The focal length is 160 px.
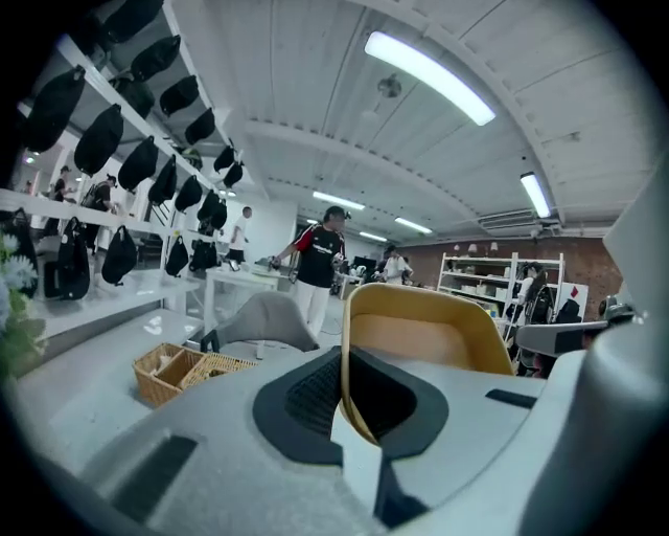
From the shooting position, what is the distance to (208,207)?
0.973m

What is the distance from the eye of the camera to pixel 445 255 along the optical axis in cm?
391.2

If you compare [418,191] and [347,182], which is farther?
[347,182]

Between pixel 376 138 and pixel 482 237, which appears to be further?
pixel 482 237

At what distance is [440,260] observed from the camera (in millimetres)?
4362

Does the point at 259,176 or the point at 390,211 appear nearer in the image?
the point at 259,176

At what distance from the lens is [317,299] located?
5.833 feet

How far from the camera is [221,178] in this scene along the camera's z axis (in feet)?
4.102

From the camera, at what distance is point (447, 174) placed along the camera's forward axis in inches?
82.57

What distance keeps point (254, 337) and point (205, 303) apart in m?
0.820

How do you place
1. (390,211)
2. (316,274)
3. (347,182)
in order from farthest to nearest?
(390,211) → (347,182) → (316,274)

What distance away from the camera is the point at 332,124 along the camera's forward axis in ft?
5.566

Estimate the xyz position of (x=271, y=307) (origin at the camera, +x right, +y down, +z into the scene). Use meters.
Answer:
(-0.362, 0.209, 0.796)

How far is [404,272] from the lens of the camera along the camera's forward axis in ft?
9.448

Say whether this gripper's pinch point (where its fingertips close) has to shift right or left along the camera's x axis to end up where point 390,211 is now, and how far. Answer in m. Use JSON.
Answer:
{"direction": "right", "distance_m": 1.473}

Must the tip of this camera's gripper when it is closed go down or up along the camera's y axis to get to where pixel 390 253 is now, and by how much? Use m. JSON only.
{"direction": "up", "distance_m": 0.337}

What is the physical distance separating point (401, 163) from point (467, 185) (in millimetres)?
1272

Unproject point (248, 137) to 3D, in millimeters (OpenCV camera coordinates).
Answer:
(-1496, -2157, 1959)

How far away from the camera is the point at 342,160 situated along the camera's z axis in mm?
2259

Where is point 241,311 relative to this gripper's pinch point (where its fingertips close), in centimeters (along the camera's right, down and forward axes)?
(-49.1, 16.2, 59.3)

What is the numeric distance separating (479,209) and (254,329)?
4.366m

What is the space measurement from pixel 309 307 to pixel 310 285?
11.00 inches

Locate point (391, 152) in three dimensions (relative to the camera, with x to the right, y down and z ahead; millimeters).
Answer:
(796, -1763, 2028)

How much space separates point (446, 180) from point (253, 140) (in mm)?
3451

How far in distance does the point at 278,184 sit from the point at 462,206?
14.390 feet

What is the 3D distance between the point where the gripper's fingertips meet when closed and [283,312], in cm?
77.6

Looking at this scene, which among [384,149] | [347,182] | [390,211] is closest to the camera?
[384,149]
